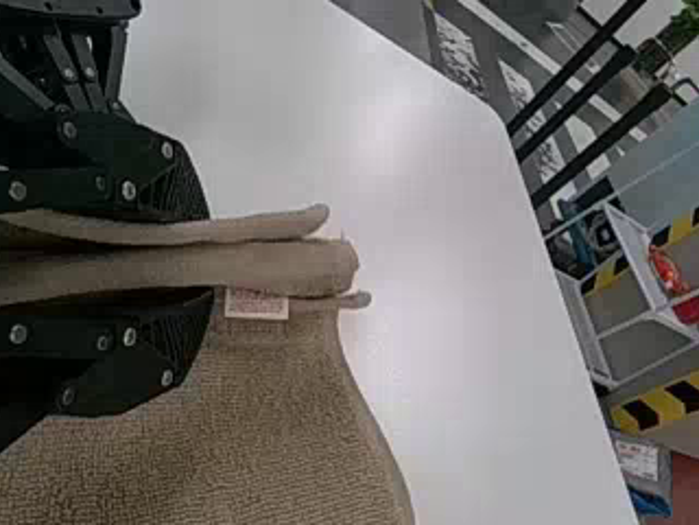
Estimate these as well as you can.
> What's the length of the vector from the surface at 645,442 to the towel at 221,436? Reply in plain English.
Best guess: 188.3 centimeters.
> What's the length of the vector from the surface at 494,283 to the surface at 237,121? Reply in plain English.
Best guess: 26.1 centimeters.
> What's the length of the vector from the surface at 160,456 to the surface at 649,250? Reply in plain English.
Best guess: 196.5 centimeters.
